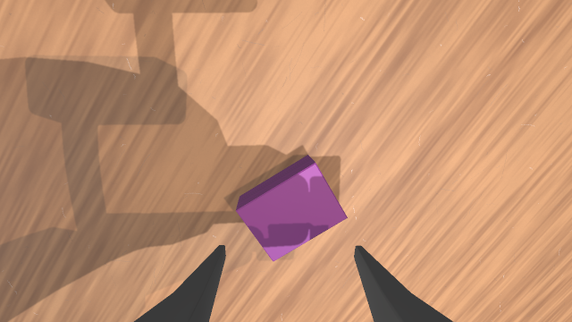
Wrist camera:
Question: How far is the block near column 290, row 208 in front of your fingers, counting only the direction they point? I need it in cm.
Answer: 2.3

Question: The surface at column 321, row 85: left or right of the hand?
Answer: right

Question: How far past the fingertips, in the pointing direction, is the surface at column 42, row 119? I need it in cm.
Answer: 4.1

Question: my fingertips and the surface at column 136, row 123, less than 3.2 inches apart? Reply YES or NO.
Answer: NO

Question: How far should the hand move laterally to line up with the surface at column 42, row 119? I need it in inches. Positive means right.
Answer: -5.8

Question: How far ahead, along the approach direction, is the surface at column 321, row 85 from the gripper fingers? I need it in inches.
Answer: 2.3

